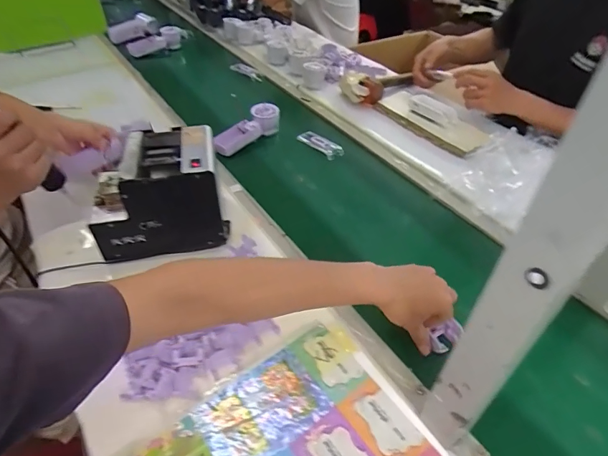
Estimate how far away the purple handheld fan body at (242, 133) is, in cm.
90.7
